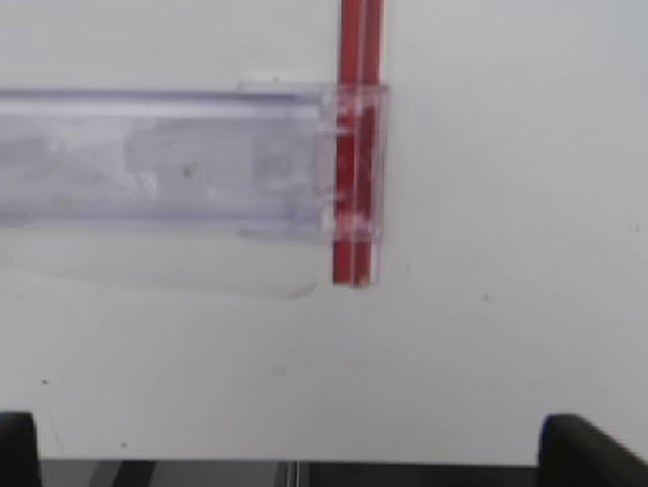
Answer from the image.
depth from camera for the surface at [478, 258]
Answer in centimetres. 20.6 centimetres
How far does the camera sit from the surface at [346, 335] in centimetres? 21.2 centimetres
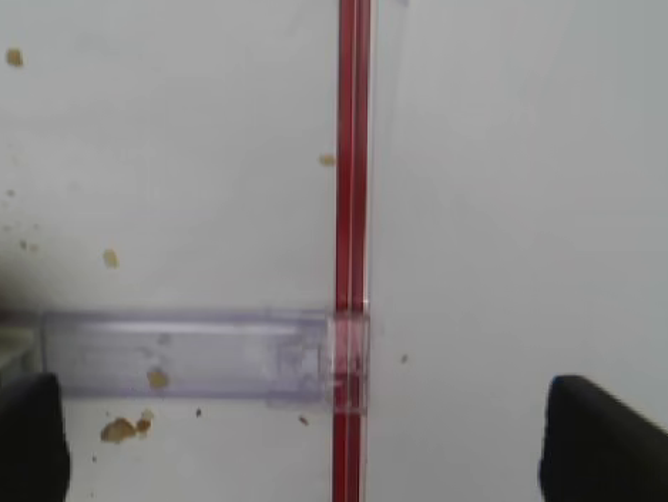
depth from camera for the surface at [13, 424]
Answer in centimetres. 9.8 centimetres
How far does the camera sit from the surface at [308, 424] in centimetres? 26.1 centimetres
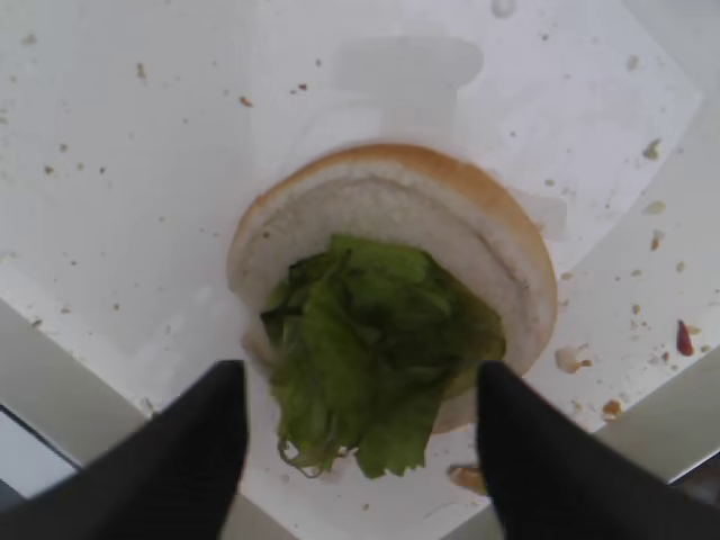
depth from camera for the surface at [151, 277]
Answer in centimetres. 17.5 centimetres
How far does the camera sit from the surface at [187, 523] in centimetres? 8.6 centimetres
